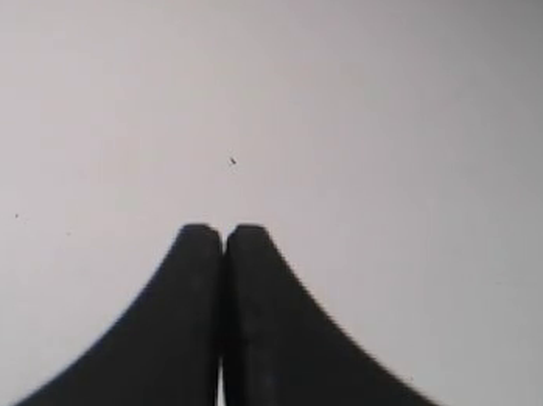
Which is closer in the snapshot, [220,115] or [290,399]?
[290,399]

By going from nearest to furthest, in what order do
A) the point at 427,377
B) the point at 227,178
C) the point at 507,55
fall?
the point at 427,377
the point at 227,178
the point at 507,55

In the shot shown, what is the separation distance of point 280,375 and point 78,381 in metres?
0.019

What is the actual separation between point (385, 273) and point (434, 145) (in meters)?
0.109

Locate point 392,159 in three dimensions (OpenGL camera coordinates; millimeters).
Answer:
(68, 25, -441)

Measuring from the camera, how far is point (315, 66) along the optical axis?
0.513m

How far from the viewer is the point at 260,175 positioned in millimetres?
425

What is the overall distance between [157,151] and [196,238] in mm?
331

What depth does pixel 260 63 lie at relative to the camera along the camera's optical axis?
1.685 feet

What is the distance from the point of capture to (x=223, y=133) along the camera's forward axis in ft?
1.485

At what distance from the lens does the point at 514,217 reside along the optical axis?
41.1 centimetres

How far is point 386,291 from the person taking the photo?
0.368 m

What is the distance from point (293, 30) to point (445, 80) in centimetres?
11.5

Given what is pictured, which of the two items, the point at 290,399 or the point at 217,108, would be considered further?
the point at 217,108

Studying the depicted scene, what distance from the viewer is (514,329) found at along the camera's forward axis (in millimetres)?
356

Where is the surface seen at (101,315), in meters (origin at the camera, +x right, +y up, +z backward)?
(-0.076, -0.050, -0.347)

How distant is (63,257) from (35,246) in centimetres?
1.7

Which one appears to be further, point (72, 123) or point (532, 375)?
point (72, 123)

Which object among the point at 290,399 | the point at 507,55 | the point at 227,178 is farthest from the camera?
the point at 507,55

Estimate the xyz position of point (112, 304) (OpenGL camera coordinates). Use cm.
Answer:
(-7.2, -4.6, -35.2)

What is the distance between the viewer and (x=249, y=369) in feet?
0.270

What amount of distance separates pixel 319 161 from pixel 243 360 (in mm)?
353

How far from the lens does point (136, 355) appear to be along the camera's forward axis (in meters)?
0.079
